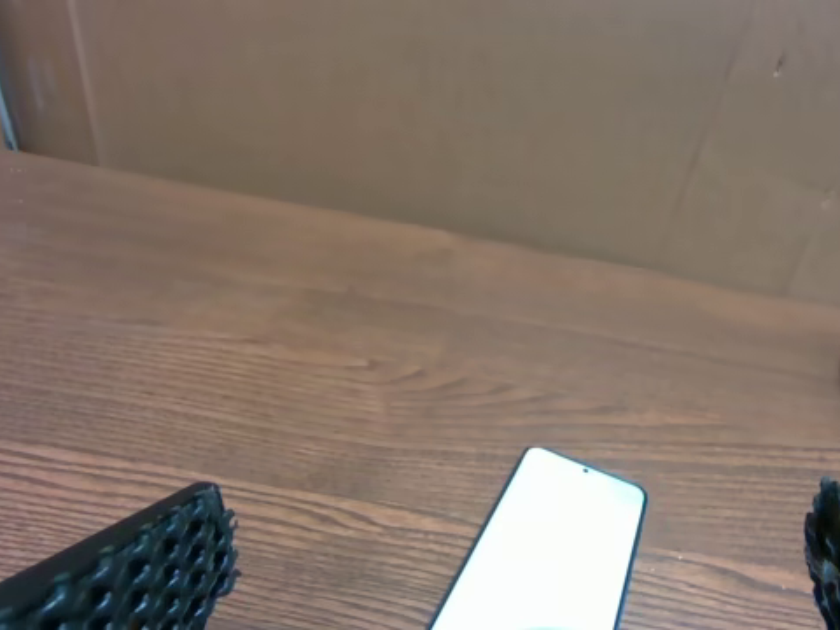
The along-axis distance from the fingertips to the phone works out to 11.3 centimetres.
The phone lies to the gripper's right.
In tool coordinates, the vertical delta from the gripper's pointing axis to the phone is 15.5 centimetres down.
